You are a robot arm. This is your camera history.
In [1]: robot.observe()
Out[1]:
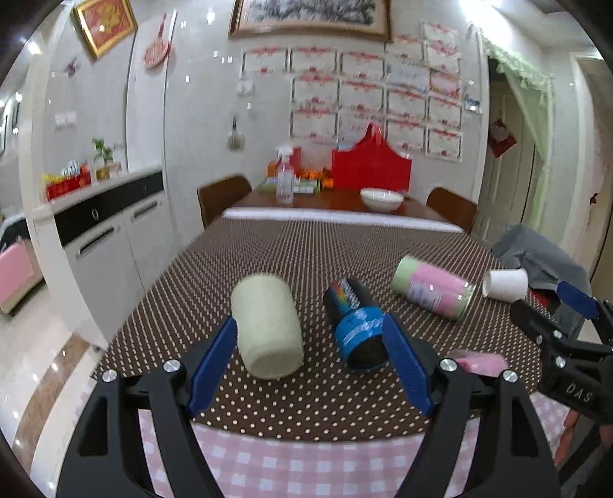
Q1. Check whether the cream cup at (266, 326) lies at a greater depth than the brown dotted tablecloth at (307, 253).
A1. nope

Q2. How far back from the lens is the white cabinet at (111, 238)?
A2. approximately 88.1 centimeters

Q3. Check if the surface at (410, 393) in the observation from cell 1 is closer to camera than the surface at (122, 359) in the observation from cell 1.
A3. yep

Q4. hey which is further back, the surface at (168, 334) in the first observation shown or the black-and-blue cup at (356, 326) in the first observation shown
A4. the surface at (168, 334) in the first observation shown

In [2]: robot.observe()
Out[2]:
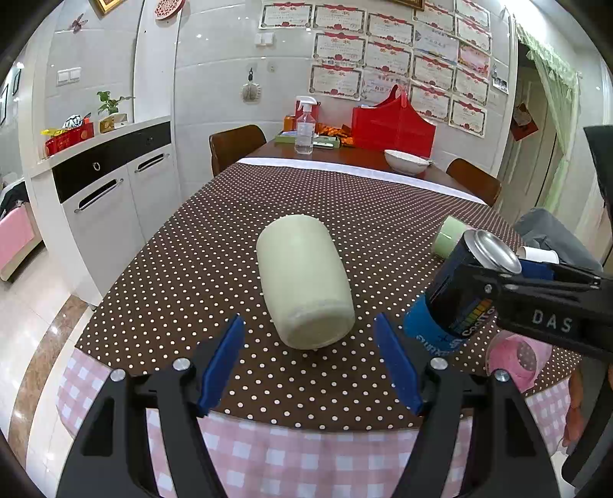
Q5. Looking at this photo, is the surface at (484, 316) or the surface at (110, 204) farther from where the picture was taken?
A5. the surface at (110, 204)

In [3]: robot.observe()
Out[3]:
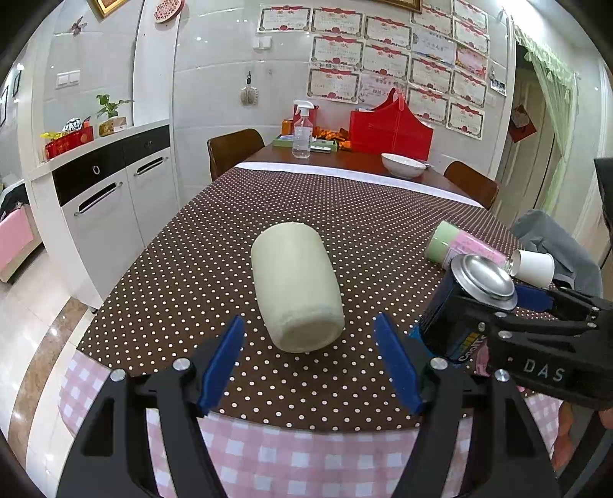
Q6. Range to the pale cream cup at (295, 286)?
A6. approximately 18.2 centimeters

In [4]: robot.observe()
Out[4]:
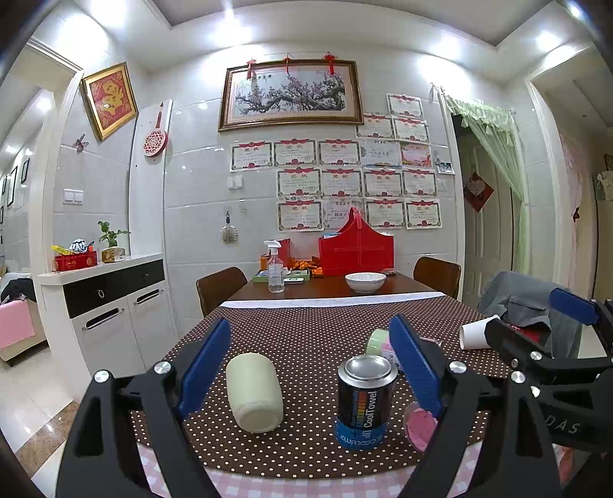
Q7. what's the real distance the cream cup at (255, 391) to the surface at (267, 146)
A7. approximately 147.4 centimeters

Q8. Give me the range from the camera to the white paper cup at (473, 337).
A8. approximately 37.9 centimeters

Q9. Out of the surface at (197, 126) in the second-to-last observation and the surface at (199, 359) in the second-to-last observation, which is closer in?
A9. the surface at (199, 359) in the second-to-last observation

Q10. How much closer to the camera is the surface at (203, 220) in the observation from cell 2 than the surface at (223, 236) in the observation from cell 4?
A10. 110.9 centimeters

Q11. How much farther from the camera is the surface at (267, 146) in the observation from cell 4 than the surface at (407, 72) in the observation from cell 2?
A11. 48.8 centimeters

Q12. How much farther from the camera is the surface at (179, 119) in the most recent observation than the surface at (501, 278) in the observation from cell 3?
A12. 123.9 centimeters

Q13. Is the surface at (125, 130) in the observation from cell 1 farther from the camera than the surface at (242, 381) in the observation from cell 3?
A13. yep

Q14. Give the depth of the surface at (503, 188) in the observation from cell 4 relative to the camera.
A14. approximately 165.0 centimeters

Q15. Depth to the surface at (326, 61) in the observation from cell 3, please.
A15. approximately 94.6 centimeters

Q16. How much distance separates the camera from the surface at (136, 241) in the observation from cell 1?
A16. approximately 109.8 centimeters

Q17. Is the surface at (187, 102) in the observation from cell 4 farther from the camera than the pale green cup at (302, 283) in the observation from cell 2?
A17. yep

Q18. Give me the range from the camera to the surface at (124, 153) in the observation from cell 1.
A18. approximately 117.4 centimeters

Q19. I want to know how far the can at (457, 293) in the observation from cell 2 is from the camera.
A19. approximately 14.9 centimeters

